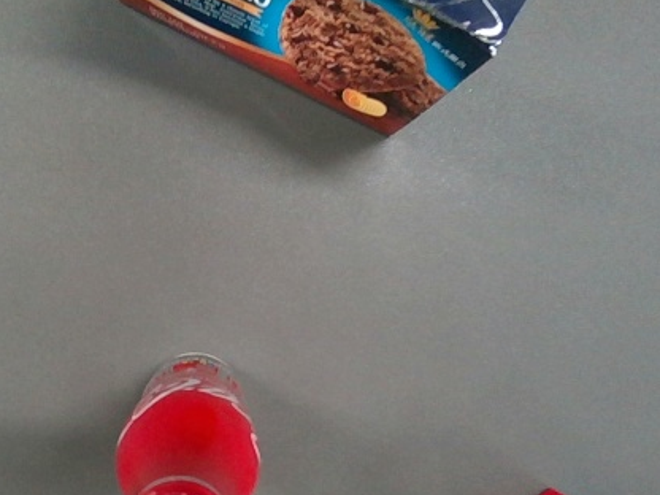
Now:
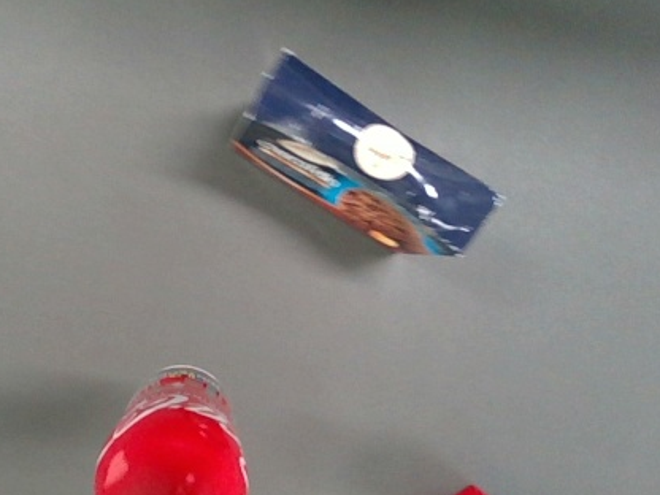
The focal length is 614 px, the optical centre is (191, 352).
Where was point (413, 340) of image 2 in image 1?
[431, 269]
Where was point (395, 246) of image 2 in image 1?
[385, 114]
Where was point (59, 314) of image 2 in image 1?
out of view
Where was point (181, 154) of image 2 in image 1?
[42, 17]
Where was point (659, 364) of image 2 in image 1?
out of view
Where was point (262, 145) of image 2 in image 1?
out of view
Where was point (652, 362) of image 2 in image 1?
out of view
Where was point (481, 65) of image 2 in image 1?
out of view
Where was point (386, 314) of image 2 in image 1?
[385, 233]
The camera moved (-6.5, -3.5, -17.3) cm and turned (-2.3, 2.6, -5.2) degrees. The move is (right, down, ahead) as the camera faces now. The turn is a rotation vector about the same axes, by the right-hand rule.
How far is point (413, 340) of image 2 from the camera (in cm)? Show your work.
In image 1: (431, 269)
Lens distortion: small
Corrected for the turn = (431, 269) rotated by (2.3, -2.6, 5.2) degrees = (408, 266)
Parallax in y = 266 - 340 = -74 px
Pixels from centre = 266 - 352 = -86 px
Depth = (focal length * move down - pixels from centre * move ahead) / parallax = (614 * (-3.5) - (-86) * (-17.3)) / (-74) = (-2149 - 1487.8) / (-74) = -3636.8 / (-74) = 49.1 cm
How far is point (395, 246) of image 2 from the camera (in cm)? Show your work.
In image 1: (385, 114)
Lens distortion: small
Corrected for the turn = (385, 114) rotated by (2.3, -2.6, 5.2) degrees = (379, 106)
Parallax in y = 106 - 246 = -140 px
Pixels from centre = 106 - 352 = -246 px
Depth = (focal length * move down - pixels from centre * move ahead) / parallax = (614 * (-3.5) - (-246) * (-17.3)) / (-140) = (-2149 - 4255.8) / (-140) = -6404.8 / (-140) = 45.7 cm
